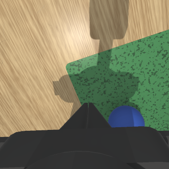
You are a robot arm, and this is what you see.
Input: Need depth of the ball seen at (126, 117) from the camera.
A: 37.7 cm B: 20.8 cm
Output: B
Input: depth of the spot at pixel (124, 23)
A: 9.5 cm B: 4.5 cm C: 20.3 cm
Output: C
Input: Measure how far the spot at pixel (42, 33) and the ball seen at (126, 117) are from each other.
A: 9.1 cm B: 19.3 cm C: 2.0 cm D: 4.3 cm
Output: B
Input: Next, the distance between the spot at pixel (2, 106) and the spot at pixel (73, 59).
A: 16.9 cm B: 11.2 cm
Output: A
Input: Which is farther from the spot the photo was taken from, the spot at pixel (2, 106) or the spot at pixel (112, 10)?
A: the spot at pixel (2, 106) B: the spot at pixel (112, 10)
Output: A
Input: i need the depth for the spot at pixel (42, 33)
A: 21.4 cm B: 6.9 cm C: 12.1 cm
Output: A
Input: How far off is the spot at pixel (71, 42) from whoever took this picture?
A: 5.5 cm B: 10.9 cm C: 21.7 cm
Output: C
Input: How far from the camera would you say the spot at pixel (73, 59) is?
A: 203.3 cm B: 98.0 cm C: 22.8 cm D: 47.2 cm
Output: C
